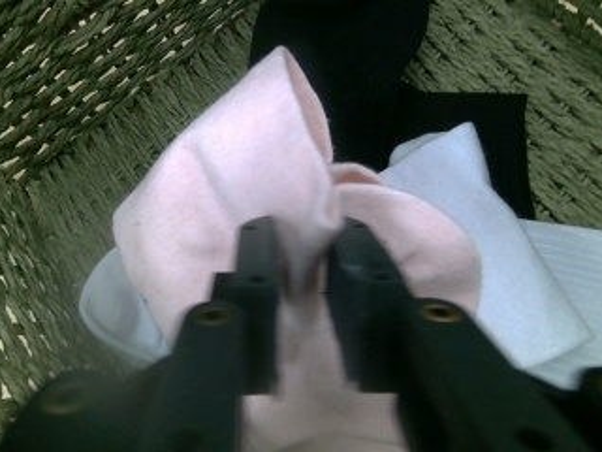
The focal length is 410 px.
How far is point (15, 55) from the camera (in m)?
0.152
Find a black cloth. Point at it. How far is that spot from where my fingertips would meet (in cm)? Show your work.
Where the fingertips would meet: pixel (297, 249), depth ≈ 11.2 cm
Black cloth: pixel (352, 40), depth ≈ 17.5 cm
Ahead = object depth − fingertip depth = 17.5 − 11.2 = 6.3 cm
Right of the fingertips ≈ 2.9 cm
Down from the fingertips ≈ -8.6 cm
Distance = √(ahead² + right² + down²) = √(6.3² + 2.9² + (-8.6)²) = 11.0 cm
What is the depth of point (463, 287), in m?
0.101
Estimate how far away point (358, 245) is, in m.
0.090
